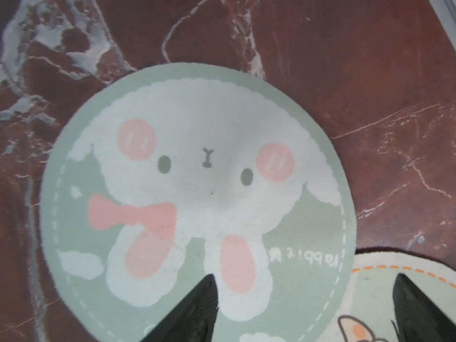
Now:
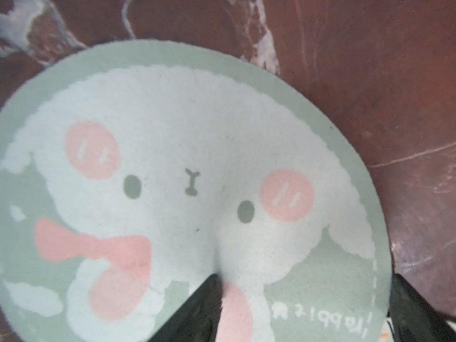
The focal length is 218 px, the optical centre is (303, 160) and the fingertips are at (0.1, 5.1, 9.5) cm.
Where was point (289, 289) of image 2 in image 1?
[281, 236]
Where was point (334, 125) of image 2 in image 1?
[304, 110]
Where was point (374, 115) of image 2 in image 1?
[330, 103]
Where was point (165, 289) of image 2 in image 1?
[186, 246]
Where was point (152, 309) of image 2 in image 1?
[175, 264]
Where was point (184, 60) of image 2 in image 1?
[203, 74]
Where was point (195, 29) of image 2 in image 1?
[210, 54]
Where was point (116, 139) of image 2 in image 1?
[154, 130]
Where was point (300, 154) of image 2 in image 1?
[282, 132]
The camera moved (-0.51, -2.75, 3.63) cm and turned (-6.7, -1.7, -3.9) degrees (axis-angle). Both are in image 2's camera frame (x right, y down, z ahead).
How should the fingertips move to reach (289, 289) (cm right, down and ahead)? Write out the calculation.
In image 1: (281, 236)
Lens distortion: small
With the camera's turn undone = (281, 236) rotated by (6.7, 1.7, 3.9) degrees = (284, 207)
Parallax in y = 207 − 289 = -82 px
Pixels from centre = 207 − 160 = 47 px
Depth = (focal length × move down − pixels from centre × move ahead) / parallax = (218 × (-2.75) − 47 × 3.63) / (-82) = (-599.5 − 170.61) / (-82) = -770.11 / (-82) = 9.4 cm
Right of the camera ≈ -0.6 cm
Down from the camera ≈ 5.2 cm
Offset = (right, down, depth) − fingertips = (-0.6, 5.2, 9.4) − (0.1, 5.1, 9.5) = (-0.7, 0.1, -0.1) cm
Is that point where the fingertips would close? yes
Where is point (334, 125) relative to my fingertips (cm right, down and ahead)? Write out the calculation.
In image 1: (304, 110)
Lens distortion: small
With the camera's turn undone = (304, 110) rotated by (6.7, 1.7, 3.9) degrees = (315, 83)
Parallax in y = 83 − 125 = -42 px
Pixels from centre = 83 − 160 = -77 px
Depth = (focal length × move down − pixels from centre × move ahead) / parallax = (218 × (-2.75) − (-77) × 3.63) / (-42) = (-599.5 − (-279.51)) / (-42) = -319.99 / (-42) = 7.6 cm
Right of the camera = (x − centre x) × depth / focal length = (334 − 303) × 7.6 / 218 = 1.1 cm
Down from the camera = (y − centre y) × depth / focal length = (125 − 160) × 7.6 / 218 = -1.2 cm
Offset = (right, down, depth) − fingertips = (1.1, -1.2, 7.6) − (0.1, 5.1, 9.5) = (1.0, -6.3, -1.9) cm
Is that point where the fingertips would close? no
